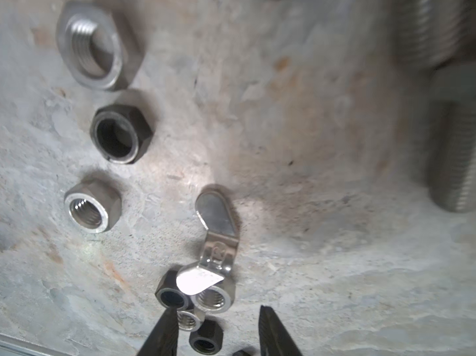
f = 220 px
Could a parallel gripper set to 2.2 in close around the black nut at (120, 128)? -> yes
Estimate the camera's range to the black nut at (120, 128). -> 9.3 cm or so.
